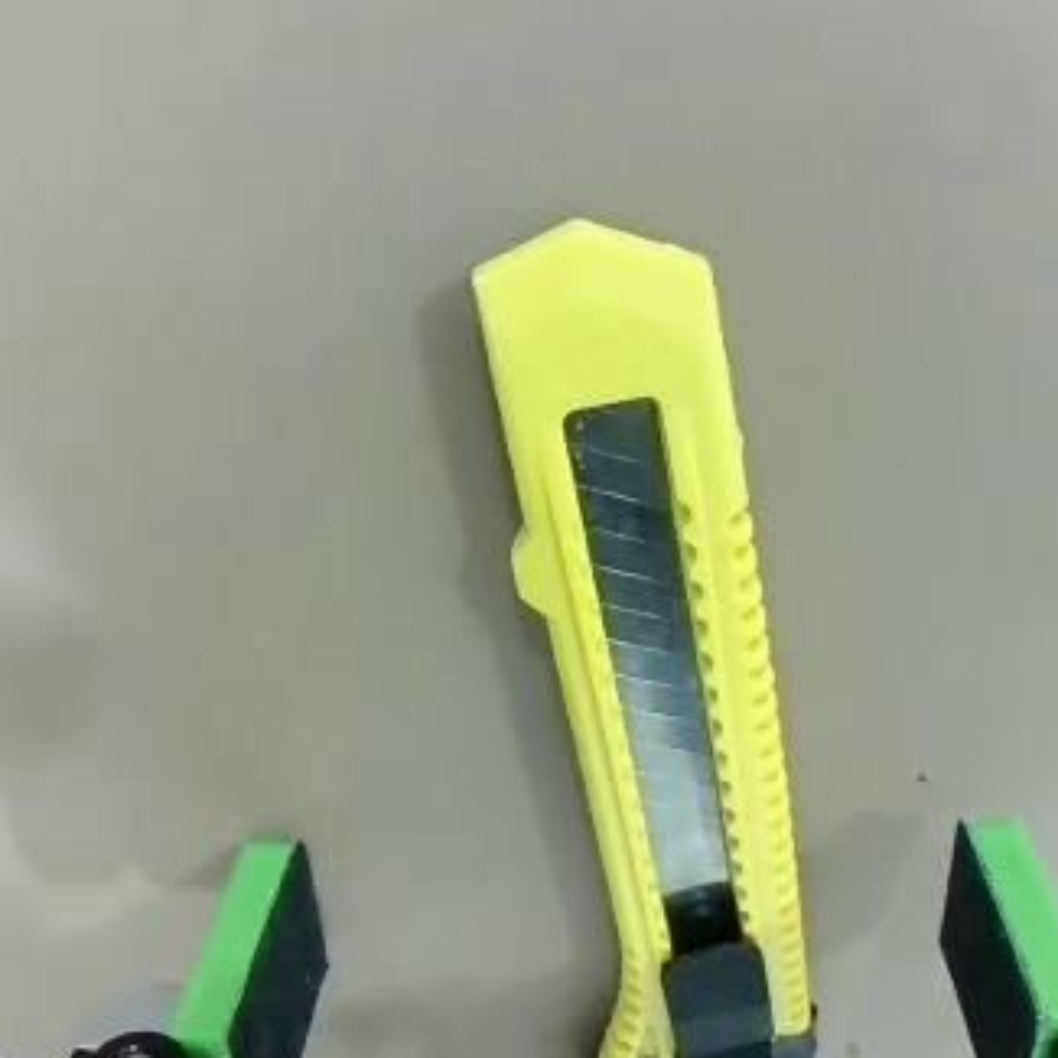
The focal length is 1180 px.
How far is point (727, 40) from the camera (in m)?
0.11
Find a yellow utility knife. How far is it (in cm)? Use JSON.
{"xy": [600, 317], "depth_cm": 11.1}
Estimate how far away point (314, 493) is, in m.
0.12
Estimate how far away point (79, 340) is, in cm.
11.3
